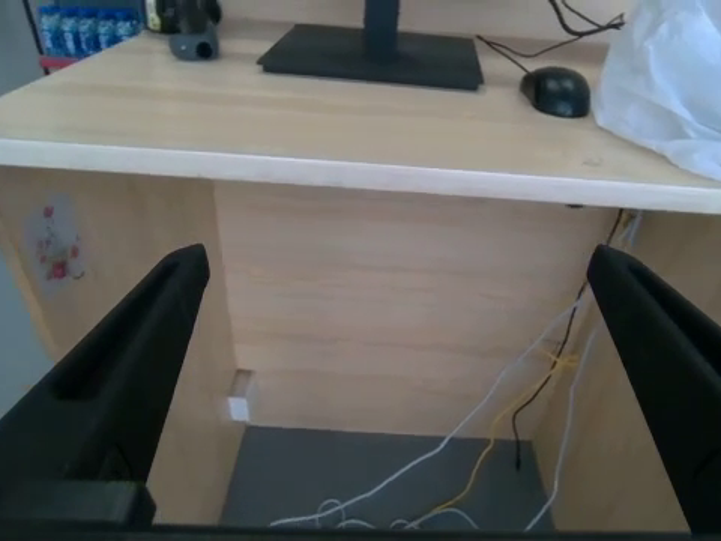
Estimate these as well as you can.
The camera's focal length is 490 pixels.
Report the depth value at the counter near <335, 143>. Reply in plain English.
I'd estimate 354 millimeters.
is the spot at pixel <290, 495> closer than 1700 millimeters to the camera
Return a boolean.
True
Give the depth of the spot at pixel <317, 54> relative to the camera. Reply in plain English.
I'd estimate 513 millimeters.
Has the spot at pixel <666, 236> got more than 2000 millimeters of space between it and the camera? Return a boolean.
False
Tell me whether the spot at pixel <171, 229> is closer to the camera than the spot at pixel <487, 311>. Return a boolean.
True
The counter near <335, 143> from the spot at pixel <296, 379>, distance? Reply in plain English.
857 millimeters
